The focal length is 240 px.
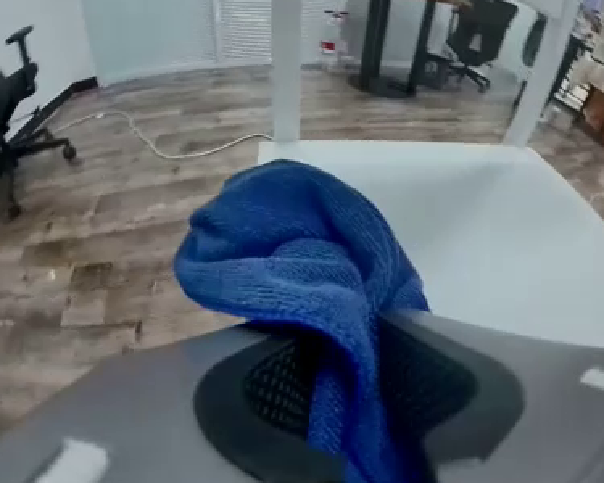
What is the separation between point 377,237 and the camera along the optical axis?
0.345 ft

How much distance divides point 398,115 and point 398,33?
1.398 meters

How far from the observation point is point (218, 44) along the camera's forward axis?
1598 millimetres

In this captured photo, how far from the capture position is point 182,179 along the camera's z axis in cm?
85.6

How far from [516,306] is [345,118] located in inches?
50.19

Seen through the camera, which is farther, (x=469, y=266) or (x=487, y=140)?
(x=487, y=140)

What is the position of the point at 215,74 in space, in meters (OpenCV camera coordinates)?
(-0.742, -1.258, 1.629)

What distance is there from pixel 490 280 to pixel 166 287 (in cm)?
67.6

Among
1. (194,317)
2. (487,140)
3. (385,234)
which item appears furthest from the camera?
(487,140)

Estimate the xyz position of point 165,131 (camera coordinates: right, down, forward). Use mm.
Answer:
(-694, -505, 1078)

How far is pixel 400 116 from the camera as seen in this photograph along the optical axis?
4.024 ft

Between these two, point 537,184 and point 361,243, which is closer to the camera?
point 361,243

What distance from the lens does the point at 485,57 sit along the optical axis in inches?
55.18

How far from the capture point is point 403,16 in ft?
5.133

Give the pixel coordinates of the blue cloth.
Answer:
(300, 255)

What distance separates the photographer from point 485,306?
0.438ft

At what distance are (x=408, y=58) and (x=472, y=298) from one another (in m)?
2.825

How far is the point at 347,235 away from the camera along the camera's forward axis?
0.108 metres
